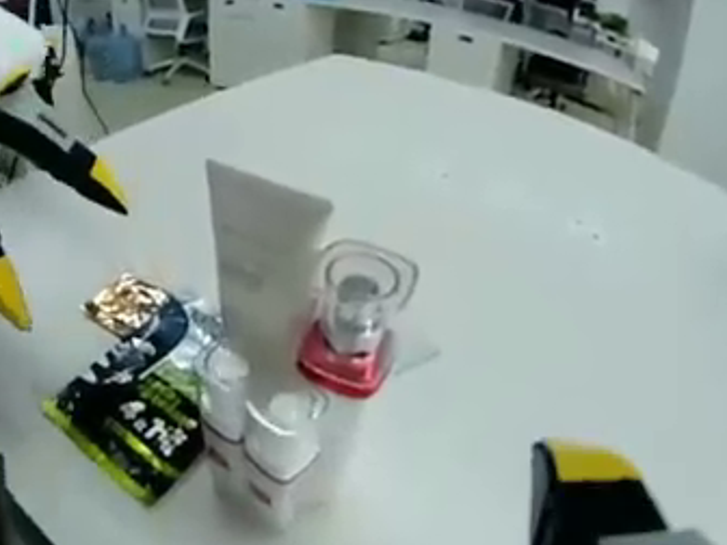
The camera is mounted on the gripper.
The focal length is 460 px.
Q: Work out whether the surface at [223, 37] or the surface at [539, 528] is the more distant one.
A: the surface at [223, 37]
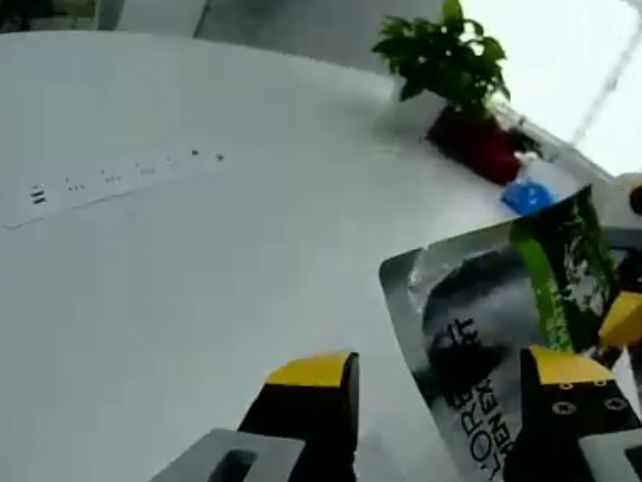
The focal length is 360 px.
Q: Work out whether the surface at [216, 359] or the surface at [203, 267] is the more distant one.
A: the surface at [203, 267]
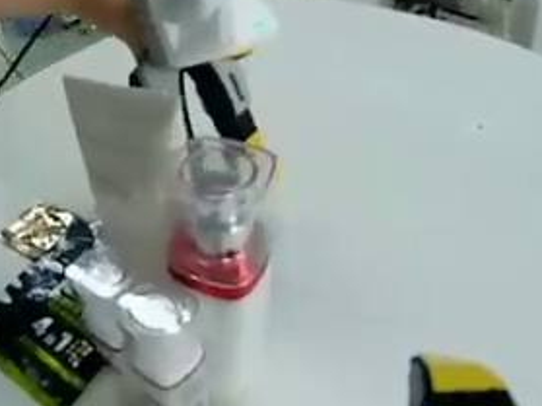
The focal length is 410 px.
Q: Work out whether the surface at [257, 111] or the surface at [78, 381] is the more distant one.
A: the surface at [257, 111]
